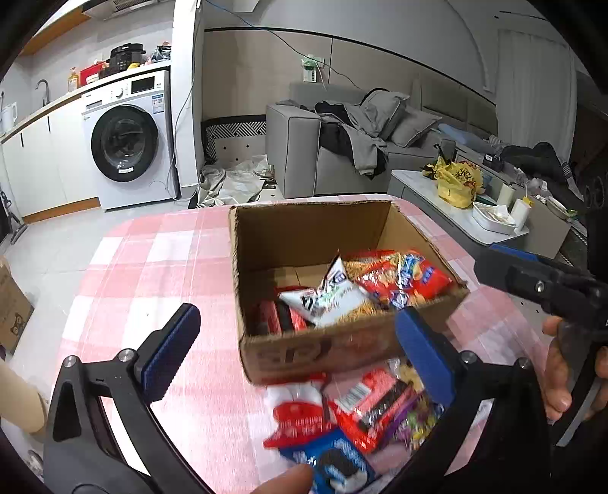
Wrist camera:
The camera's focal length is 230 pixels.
The camera is separated from point x=357, y=389 by 17.2 centimeters.
Straight-line distance, point x=270, y=64 to point x=217, y=74: 46.3 centimeters.
The image puts point x=493, y=239 at a depth of 60.7 centimeters.
In camera coordinates, point x=325, y=315 has a depth of 19.2 centimeters.
The estimated depth of point x=217, y=74 from the camera is 150.6 centimeters.
